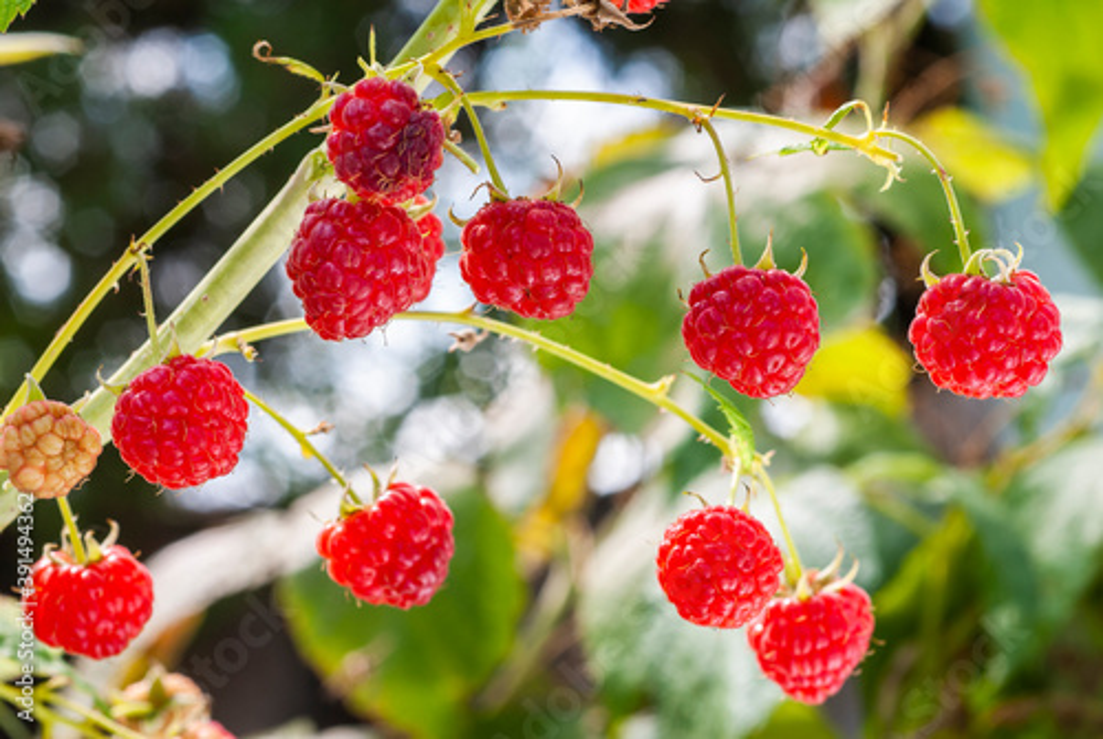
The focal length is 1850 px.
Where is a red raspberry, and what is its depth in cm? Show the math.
Position in the image: (987, 334)
Opposite edges: (909, 336), (1059, 331)
Size in pixels = √((1059 - 909)² + (336 - 331)²) = 150 px
True size ≈ 1.9 cm
Distance = focal length × true size / size in pixels = 1850 × 1.9 / 150 = 23.4 cm
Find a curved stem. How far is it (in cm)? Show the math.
Position in the image: (519, 334)
Opposite edges: (215, 338), (731, 444)
Size in pixels = √((731 - 215)² + (444 - 338)²) = 527 px
True size ≈ 6.9 cm
Distance = focal length × true size / size in pixels = 1850 × 6.9 / 527 = 24.2 cm
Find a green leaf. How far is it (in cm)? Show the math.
Position in the image: (733, 424)
Opposite edges: (691, 373), (753, 459)
Size in pixels = √((753 - 691)² + (459 - 373)²) = 106 px
True size ≈ 1.3 cm
Distance = focal length × true size / size in pixels = 1850 × 1.3 / 106 = 22.7 cm
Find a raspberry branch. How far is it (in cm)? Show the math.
Position in the image: (305, 446)
Opposite edges: (245, 391), (362, 501)
Size in pixels = √((362 - 245)² + (501 - 391)²) = 161 px
True size ≈ 2.1 cm
Distance = focal length × true size / size in pixels = 1850 × 2.1 / 161 = 24.1 cm
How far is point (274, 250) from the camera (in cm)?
21.6
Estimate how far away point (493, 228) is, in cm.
22.0
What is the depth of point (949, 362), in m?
0.23
